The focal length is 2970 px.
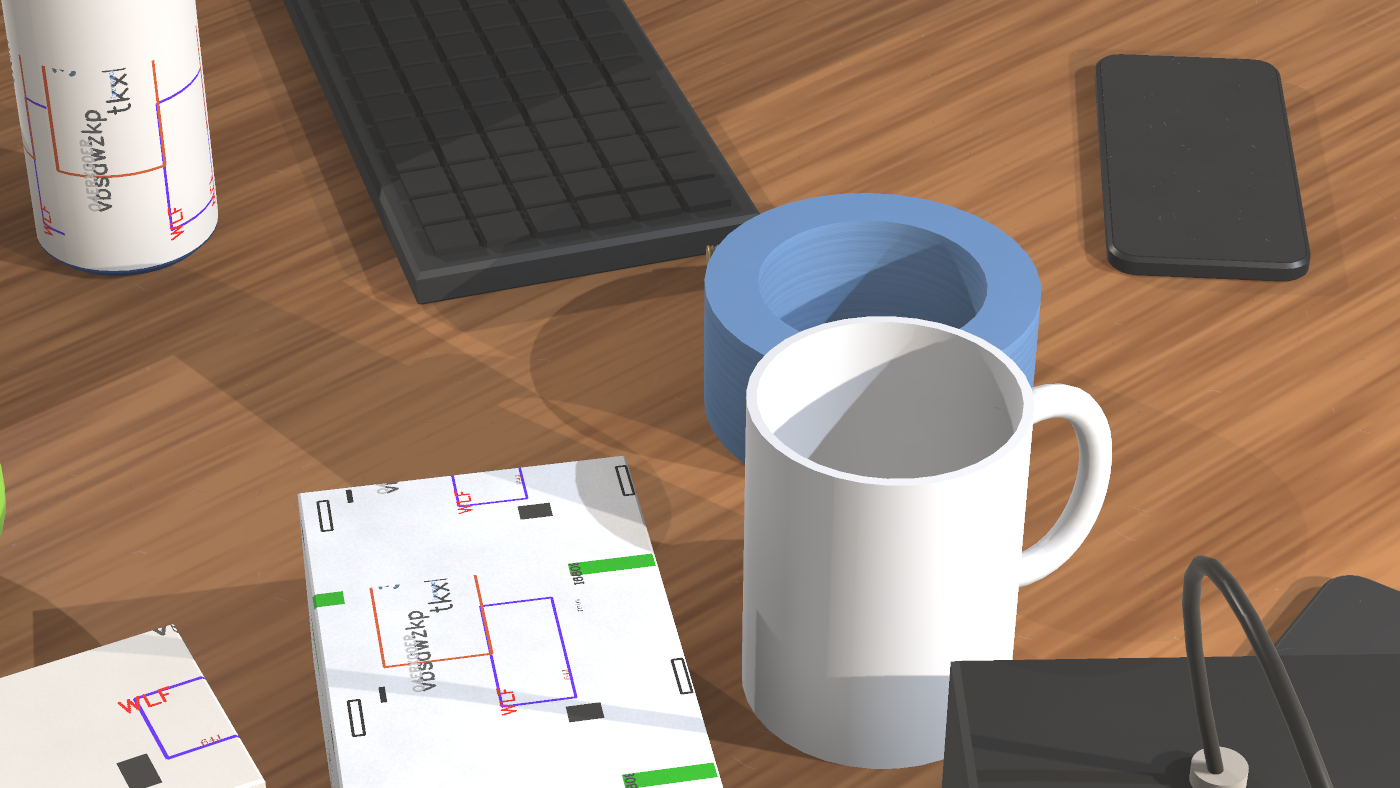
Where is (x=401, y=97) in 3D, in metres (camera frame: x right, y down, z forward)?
(-0.115, -0.114, 1.142)

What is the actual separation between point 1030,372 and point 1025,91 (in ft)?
0.757

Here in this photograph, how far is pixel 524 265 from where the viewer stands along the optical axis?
1.059 m

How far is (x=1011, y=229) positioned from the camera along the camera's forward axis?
1.099 m

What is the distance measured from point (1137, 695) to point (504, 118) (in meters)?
0.442

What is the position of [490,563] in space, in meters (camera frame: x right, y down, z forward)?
(-0.059, 0.048, 0.835)

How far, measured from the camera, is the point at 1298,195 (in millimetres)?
1105

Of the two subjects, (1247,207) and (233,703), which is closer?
(233,703)

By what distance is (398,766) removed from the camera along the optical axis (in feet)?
2.520

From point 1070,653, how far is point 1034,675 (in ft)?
0.423

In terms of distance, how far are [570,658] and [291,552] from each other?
17.2 centimetres

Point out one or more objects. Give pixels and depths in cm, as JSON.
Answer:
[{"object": "phone", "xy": [1198, 169], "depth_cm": 111.8}]

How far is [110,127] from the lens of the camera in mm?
1031

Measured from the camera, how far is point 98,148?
40.75 inches

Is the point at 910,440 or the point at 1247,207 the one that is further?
the point at 1247,207

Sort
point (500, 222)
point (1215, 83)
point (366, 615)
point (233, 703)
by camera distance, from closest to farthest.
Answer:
point (366, 615) → point (233, 703) → point (500, 222) → point (1215, 83)

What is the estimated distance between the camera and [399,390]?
3.331 feet

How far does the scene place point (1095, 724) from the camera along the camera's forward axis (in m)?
0.764
